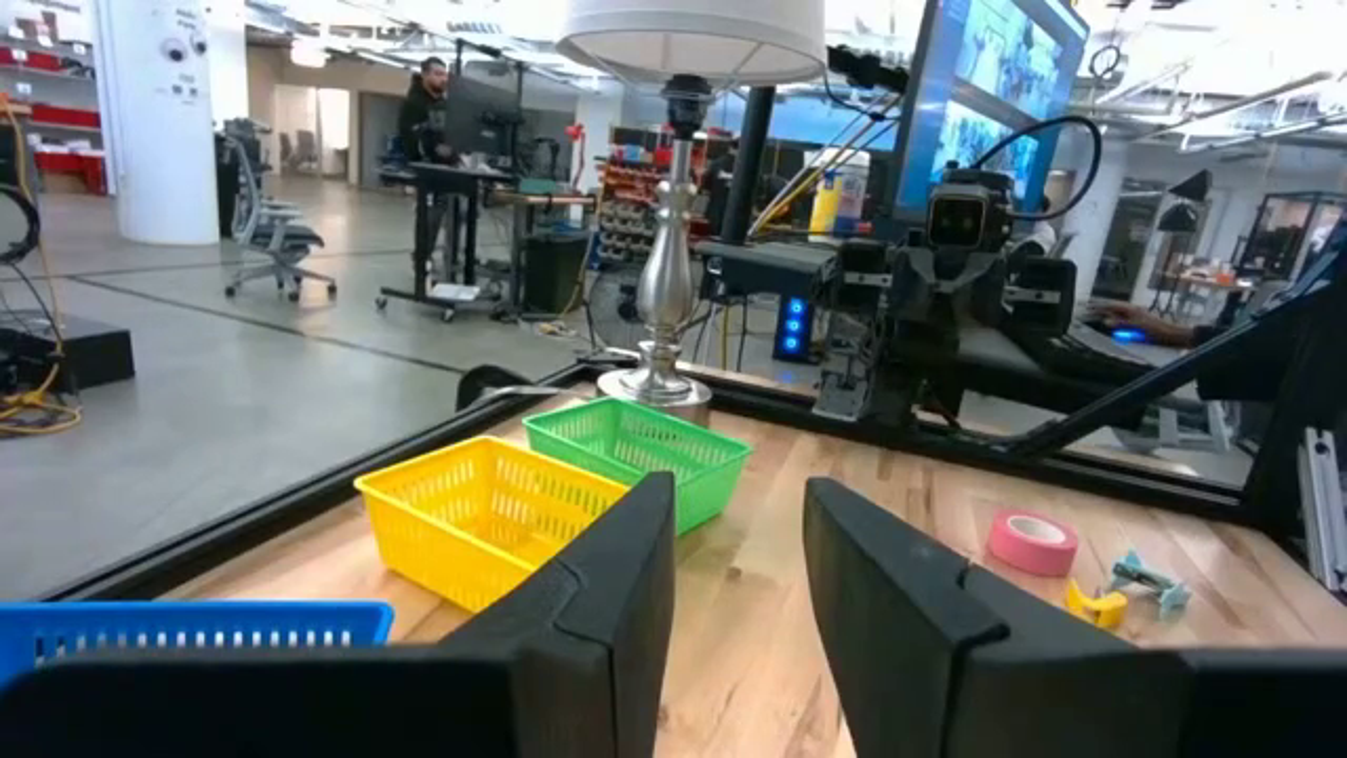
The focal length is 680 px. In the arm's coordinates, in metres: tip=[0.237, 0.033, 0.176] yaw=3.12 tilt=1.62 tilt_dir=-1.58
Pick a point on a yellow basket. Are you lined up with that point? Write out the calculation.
Yellow basket: pixel (478, 508)
Spot straight below the gripper: below the image
Gap right in the image ≈ -0.139 m
Gap up in the image ≈ 0.358 m
Image right, in the arm's axes = (cos(yaw), sin(yaw)) = (cos(3.12), sin(3.12)) = (-1.000, 0.022)
Image up, in the arm's axes = (-sin(yaw), cos(yaw)) = (-0.022, -1.000)
Move = gap right × image right + gap up × image up = -0.139 × (-1.000, 0.022) + 0.358 × (-0.022, -1.000) = (0.131, -0.361) m
New position = tip + move = (0.237, 0.033) + (0.131, -0.361) = (0.368, -0.328) m
Length of the move = √(0.131² + (-0.361)²) = 0.384 m
Lined up (within 0.02 m)? 0.384 ≥ 0.02, so no
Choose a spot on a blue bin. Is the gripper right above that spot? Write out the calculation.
Blue bin: pixel (49, 630)
Spot straight below the gripper: below the image
Gap right in the image ≈ -0.256 m
Gap up in the image ≈ 0.140 m
Image right, in the arm's axes = (cos(yaw), sin(yaw)) = (cos(3.12), sin(3.12)) = (-1.000, 0.022)
Image up, in the arm's axes = (-sin(yaw), cos(yaw)) = (-0.022, -1.000)
Move = gap right × image right + gap up × image up = -0.256 × (-1.000, 0.022) + 0.140 × (-0.022, -1.000) = (0.253, -0.146) m
New position = tip + move = (0.237, 0.033) + (0.253, -0.146) = (0.490, -0.113) m
Length of the move = √(0.253² + (-0.146)²) = 0.292 m
Lined up (within 0.02 m)? 0.292 ≥ 0.02, so no
